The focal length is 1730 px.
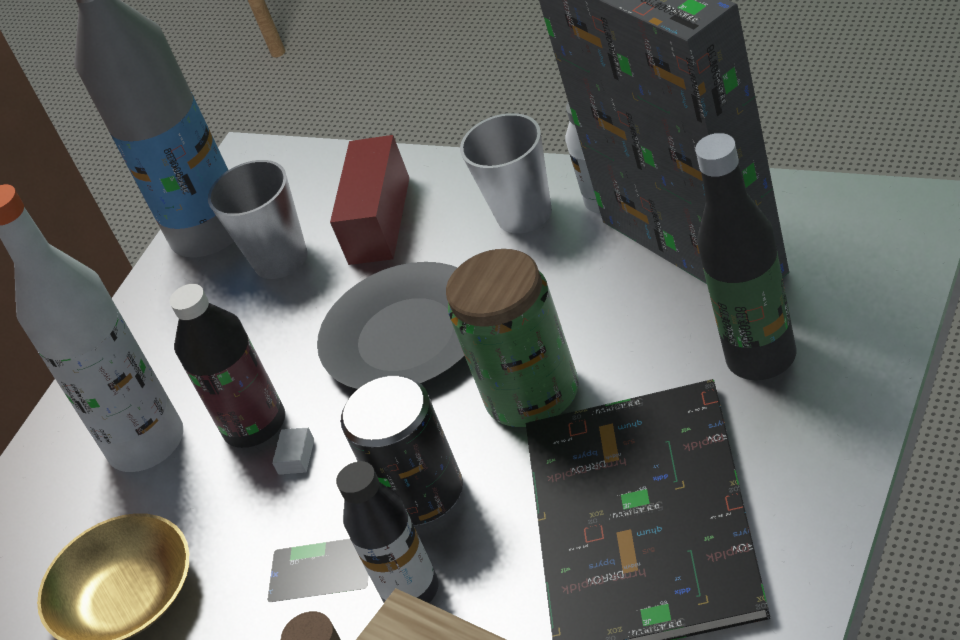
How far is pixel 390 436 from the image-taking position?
1351 mm

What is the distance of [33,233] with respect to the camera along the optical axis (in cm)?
140.0

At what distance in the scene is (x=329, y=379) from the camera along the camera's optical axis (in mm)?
1576

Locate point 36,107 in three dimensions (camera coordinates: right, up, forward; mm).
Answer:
(-512, 245, 2000)

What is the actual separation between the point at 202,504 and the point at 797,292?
1.799 ft

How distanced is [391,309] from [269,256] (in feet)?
0.467

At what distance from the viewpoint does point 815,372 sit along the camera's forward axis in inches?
56.25

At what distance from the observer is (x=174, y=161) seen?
166.8 cm

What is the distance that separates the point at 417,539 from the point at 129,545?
29.2 cm

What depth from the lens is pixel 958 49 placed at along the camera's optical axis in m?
2.699

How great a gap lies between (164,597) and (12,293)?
0.678m

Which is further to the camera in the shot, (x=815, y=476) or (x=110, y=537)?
(x=110, y=537)

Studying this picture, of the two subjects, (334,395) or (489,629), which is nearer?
(489,629)

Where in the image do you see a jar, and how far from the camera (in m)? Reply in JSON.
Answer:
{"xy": [511, 337], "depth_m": 1.389}

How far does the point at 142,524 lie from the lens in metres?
1.479

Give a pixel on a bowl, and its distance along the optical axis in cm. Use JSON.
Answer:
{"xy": [114, 579], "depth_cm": 146.7}

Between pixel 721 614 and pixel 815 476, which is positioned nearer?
pixel 721 614

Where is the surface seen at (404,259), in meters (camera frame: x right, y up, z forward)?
(-0.073, 0.058, 1.665)

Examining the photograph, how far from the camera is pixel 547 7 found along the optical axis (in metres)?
1.448
